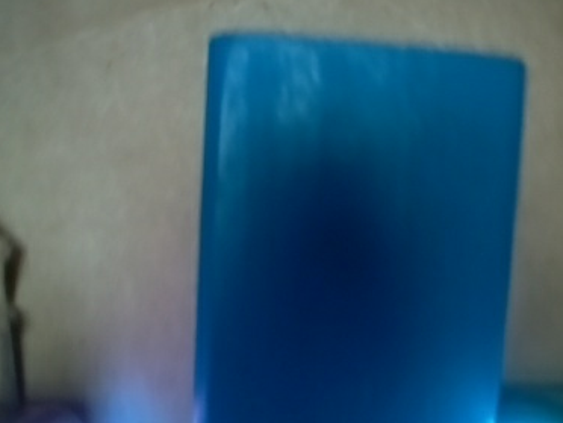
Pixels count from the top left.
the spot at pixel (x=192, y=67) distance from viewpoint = 0.075 meters
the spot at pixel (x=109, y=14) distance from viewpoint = 0.076 meters
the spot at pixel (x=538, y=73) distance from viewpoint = 0.075 meters
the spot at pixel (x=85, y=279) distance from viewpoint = 0.074 meters
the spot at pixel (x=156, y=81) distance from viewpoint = 0.075 meters
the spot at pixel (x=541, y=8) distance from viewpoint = 0.075 meters
